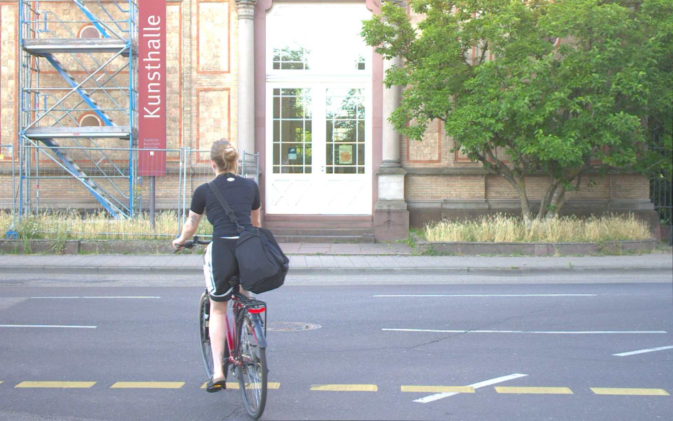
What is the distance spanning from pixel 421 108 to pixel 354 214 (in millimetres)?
4929

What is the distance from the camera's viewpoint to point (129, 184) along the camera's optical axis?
97.3ft

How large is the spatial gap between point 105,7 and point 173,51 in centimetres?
429

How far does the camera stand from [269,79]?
29.6 meters

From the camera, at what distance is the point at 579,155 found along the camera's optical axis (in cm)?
2460

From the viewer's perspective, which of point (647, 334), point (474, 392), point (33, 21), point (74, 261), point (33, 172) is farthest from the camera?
point (33, 172)

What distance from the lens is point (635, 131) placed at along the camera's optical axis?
24.3 m

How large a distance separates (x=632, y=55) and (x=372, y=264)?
6.94 m

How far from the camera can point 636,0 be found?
2686 centimetres

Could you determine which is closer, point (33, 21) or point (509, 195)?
point (33, 21)

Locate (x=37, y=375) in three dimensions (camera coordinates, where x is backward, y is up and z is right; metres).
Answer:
(-9.38, -1.31, -2.32)

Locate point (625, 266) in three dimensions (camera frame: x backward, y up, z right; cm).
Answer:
(-2340, -116, 567)

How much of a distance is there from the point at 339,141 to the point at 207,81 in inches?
141

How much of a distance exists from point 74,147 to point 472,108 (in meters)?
8.52

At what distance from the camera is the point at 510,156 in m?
29.6

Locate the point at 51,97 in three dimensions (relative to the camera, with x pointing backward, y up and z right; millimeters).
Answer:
(-29685, 2672, -6994)

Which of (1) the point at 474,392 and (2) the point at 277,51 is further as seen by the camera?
(2) the point at 277,51

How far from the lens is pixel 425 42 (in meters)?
25.6

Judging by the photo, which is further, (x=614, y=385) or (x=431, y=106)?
(x=431, y=106)

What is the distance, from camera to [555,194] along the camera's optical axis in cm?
2667

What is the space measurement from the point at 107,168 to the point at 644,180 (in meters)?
13.2

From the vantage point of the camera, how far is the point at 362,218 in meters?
29.7

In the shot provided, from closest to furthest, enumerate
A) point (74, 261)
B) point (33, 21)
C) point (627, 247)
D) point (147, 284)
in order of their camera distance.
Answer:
point (147, 284) < point (74, 261) < point (627, 247) < point (33, 21)
